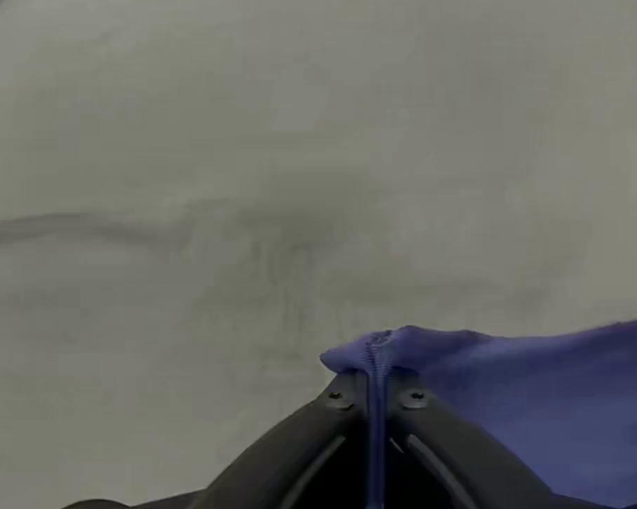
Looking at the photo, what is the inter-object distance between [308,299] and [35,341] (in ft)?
0.659

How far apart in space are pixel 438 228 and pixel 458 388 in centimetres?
12.6

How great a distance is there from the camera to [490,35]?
39.6 cm

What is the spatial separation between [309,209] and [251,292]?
0.242 feet

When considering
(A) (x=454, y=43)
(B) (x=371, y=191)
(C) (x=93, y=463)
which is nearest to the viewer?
(C) (x=93, y=463)

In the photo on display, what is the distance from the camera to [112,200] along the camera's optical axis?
0.295 metres

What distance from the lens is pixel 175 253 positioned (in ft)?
0.888

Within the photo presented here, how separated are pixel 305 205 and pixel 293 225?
0.019 metres

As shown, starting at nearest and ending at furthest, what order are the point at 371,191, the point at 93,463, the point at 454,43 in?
the point at 93,463 → the point at 371,191 → the point at 454,43

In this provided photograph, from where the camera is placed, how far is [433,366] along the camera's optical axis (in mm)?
185

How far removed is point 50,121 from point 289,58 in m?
0.268

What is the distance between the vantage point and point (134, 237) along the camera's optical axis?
27.8cm

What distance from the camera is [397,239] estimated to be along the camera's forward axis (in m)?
0.269

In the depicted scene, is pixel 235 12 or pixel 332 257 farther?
pixel 235 12

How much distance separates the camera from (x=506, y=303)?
0.241 meters

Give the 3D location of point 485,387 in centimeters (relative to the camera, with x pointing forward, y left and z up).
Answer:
(17.9, -8.0, -6.8)

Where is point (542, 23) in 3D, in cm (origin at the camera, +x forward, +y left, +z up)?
(41.7, -30.2, 31.2)

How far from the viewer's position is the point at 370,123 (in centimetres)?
32.3

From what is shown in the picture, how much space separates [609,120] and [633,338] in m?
0.268

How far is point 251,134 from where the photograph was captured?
0.323 m

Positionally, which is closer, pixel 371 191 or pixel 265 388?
pixel 265 388

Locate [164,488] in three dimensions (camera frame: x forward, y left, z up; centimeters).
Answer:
(19.8, 9.1, -13.7)

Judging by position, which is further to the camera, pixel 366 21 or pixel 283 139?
pixel 366 21
